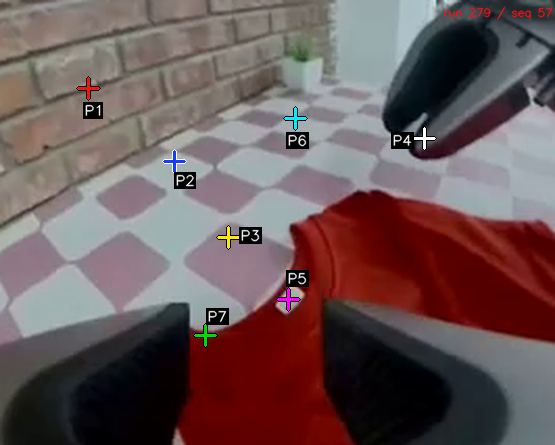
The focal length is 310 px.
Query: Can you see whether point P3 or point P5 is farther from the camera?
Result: Point P3.
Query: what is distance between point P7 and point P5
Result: 6.6 centimeters.
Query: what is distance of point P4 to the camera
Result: 18.0 centimeters.
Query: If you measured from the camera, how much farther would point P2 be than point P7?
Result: 20.7 centimeters.
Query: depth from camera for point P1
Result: 33.5 centimeters.
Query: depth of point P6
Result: 52.6 centimeters.
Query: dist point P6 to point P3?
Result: 30.2 centimeters.
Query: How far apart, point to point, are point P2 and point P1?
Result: 15.2 centimeters.
